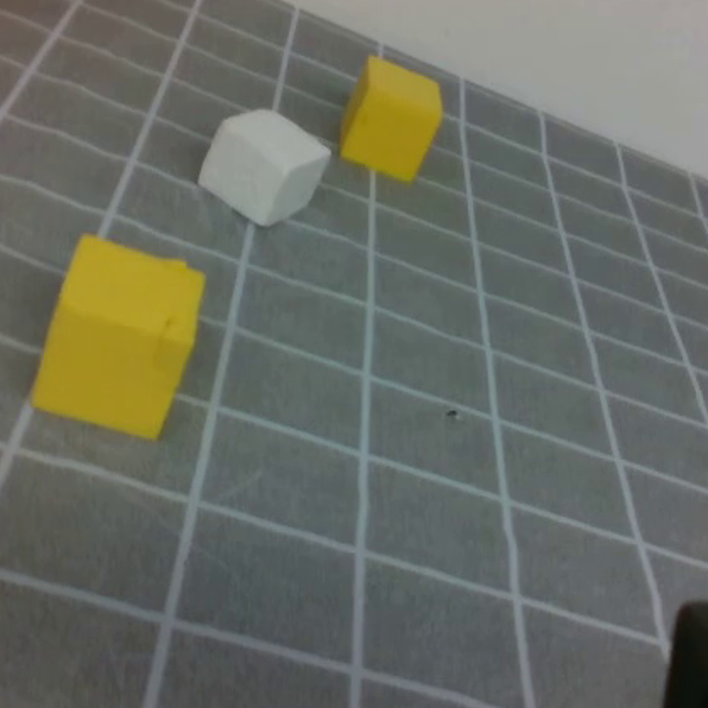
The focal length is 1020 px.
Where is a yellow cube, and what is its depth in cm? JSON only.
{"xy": [125, 321], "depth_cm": 25.2}
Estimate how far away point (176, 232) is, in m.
0.352
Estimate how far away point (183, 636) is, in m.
0.236
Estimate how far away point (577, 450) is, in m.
0.349
